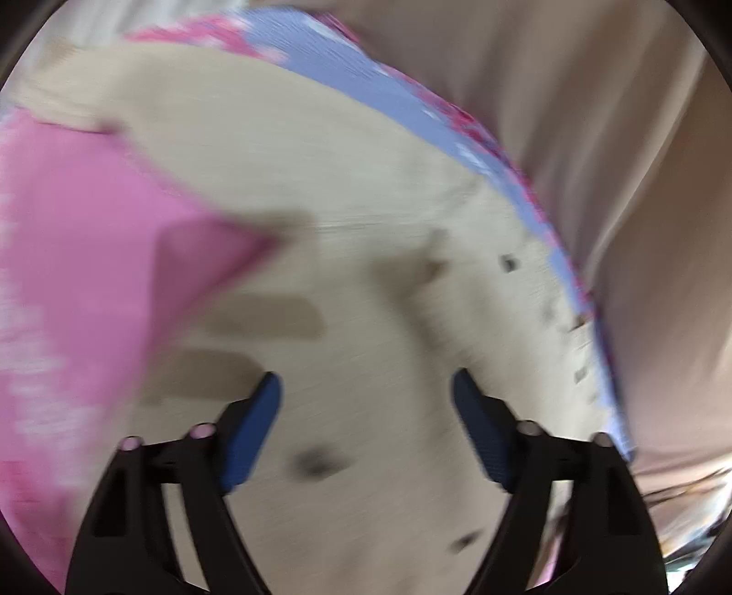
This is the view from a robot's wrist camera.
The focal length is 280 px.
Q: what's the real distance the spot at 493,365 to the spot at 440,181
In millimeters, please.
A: 154 millimeters
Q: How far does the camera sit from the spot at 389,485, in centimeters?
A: 13.0 centimeters
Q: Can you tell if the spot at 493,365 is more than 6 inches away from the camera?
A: yes
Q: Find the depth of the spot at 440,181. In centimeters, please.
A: 21.5 centimeters
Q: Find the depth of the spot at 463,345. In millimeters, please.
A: 184 millimeters
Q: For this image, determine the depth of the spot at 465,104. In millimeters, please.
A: 327 millimeters
